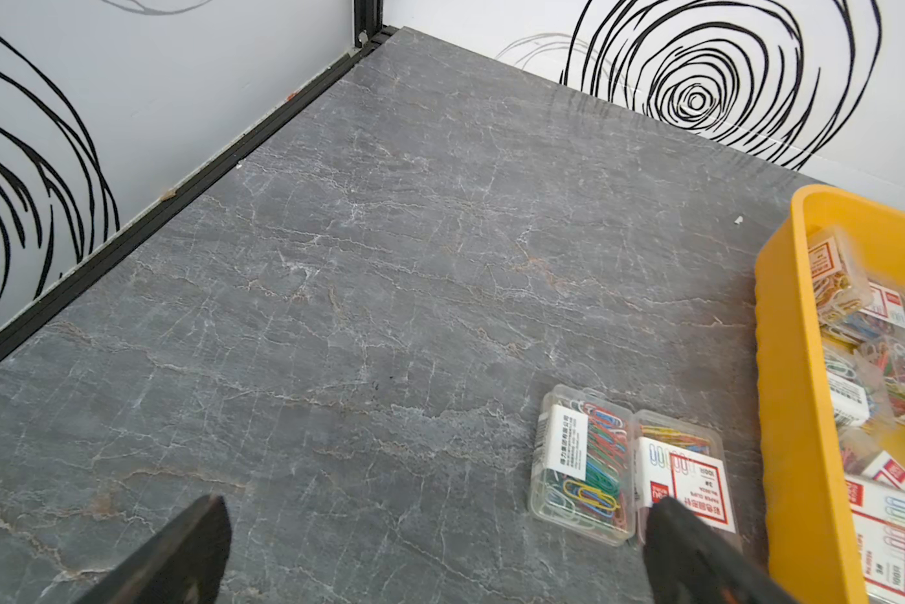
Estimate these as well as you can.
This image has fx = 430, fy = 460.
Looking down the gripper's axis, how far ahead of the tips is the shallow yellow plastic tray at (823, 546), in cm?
approx. 5.5 centimetres

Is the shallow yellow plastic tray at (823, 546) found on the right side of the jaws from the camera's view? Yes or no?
yes

